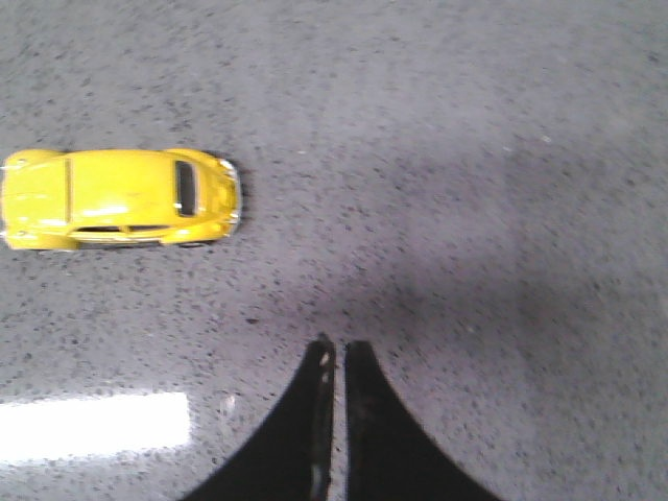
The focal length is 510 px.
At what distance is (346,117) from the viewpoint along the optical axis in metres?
0.293

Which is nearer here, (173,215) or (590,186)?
(173,215)

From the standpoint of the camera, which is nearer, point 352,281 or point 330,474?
point 330,474

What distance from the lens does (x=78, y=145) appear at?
27.0 cm

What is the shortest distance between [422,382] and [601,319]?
0.366ft

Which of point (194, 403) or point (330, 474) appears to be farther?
point (194, 403)

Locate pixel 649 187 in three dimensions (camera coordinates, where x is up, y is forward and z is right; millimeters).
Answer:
(32, 312, 188)

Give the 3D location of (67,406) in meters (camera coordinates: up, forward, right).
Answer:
(-0.081, 0.250, -0.131)

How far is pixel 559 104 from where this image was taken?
31.3 cm

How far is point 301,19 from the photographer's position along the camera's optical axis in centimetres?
29.9

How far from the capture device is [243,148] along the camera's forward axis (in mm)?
282

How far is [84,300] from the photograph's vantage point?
0.847ft

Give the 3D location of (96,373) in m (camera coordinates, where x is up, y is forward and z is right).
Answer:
(-0.066, 0.254, -0.119)

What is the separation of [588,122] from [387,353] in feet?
0.611

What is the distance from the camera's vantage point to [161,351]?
25.9 centimetres

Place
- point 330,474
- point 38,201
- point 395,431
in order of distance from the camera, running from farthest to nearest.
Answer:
point 38,201 > point 330,474 > point 395,431

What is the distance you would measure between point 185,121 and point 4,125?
9.0 cm

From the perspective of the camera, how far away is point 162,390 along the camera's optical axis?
0.256m

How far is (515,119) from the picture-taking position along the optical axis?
1.008 ft

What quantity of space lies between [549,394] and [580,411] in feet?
0.066

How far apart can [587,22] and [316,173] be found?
20.0 centimetres

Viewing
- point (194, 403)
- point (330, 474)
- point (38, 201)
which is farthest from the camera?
point (194, 403)

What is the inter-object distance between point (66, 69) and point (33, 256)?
101 mm
